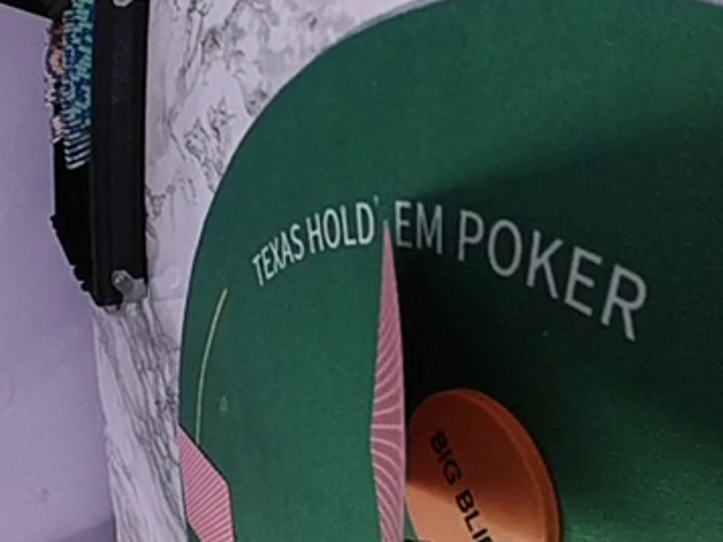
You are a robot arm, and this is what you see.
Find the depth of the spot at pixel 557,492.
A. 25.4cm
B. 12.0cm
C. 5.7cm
B.
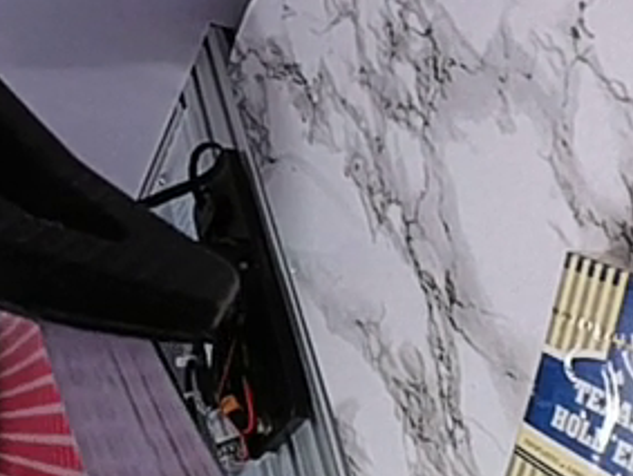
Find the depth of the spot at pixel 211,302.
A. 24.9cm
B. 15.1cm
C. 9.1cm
C.
